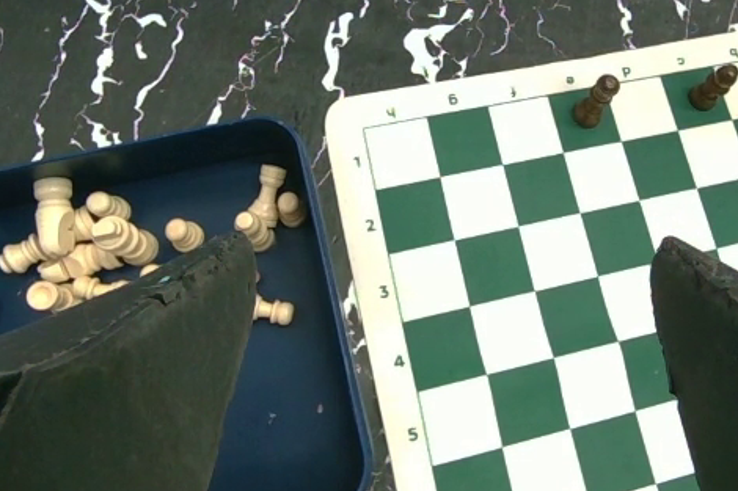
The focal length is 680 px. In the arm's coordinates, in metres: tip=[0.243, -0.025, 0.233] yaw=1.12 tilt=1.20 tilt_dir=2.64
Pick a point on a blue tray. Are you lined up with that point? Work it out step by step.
Blue tray: pixel (295, 452)
Going straight down, the gripper lands at: (406, 332)
Offset right in the image ~ -0.053 m
Offset up in the image ~ -0.059 m
Image right, in the arm's axes = (cos(yaw), sin(yaw)) = (cos(1.12), sin(1.12)) = (0.436, 0.900)
Image up, in the arm's axes = (-sin(yaw), cos(yaw)) = (-0.900, 0.436)
Move = offset right * image right + offset up * image up = -0.053 * (0.436, 0.900) + (-0.059) * (-0.900, 0.436) = (0.030, -0.073) m
Target = tip + move = (0.243, -0.025) + (0.030, -0.073) = (0.273, -0.098) m
Distance to move = sqrt(0.030**2 + (-0.073)**2) = 0.079 m
Lined up (within 0.02 m)? 0.079 >= 0.02, so no
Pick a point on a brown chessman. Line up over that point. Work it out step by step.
Brown chessman: pixel (702, 96)
Going straight down, the gripper lands at: (406, 332)
Offset right in the image ~ 0.172 m
Offset up in the image ~ 0.138 m
Image right, in the arm's axes = (cos(yaw), sin(yaw)) = (cos(1.12), sin(1.12)) = (0.436, 0.900)
Image up, in the arm's axes = (-sin(yaw), cos(yaw)) = (-0.900, 0.436)
Move = offset right * image right + offset up * image up = 0.172 * (0.436, 0.900) + 0.138 * (-0.900, 0.436) = (-0.049, 0.215) m
Target = tip + move = (0.243, -0.025) + (-0.049, 0.215) = (0.194, 0.190) m
Distance to move = sqrt((-0.049)**2 + 0.215**2) = 0.221 m
Already lined up (within 0.02 m)? 0.221 >= 0.02, so no
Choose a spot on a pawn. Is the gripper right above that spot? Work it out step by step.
Pawn: pixel (176, 229)
Going straight down, the gripper lands at: (406, 332)
Offset right in the image ~ -0.116 m
Offset up in the image ~ 0.047 m
Image right, in the arm's axes = (cos(yaw), sin(yaw)) = (cos(1.12), sin(1.12)) = (0.436, 0.900)
Image up, in the arm's axes = (-sin(yaw), cos(yaw)) = (-0.900, 0.436)
Move = offset right * image right + offset up * image up = -0.116 * (0.436, 0.900) + 0.047 * (-0.900, 0.436) = (-0.093, -0.084) m
Target = tip + move = (0.243, -0.025) + (-0.093, -0.084) = (0.150, -0.109) m
Distance to move = sqrt((-0.093)**2 + (-0.084)**2) = 0.125 m
Lined up (within 0.02 m)? 0.125 >= 0.02, so no
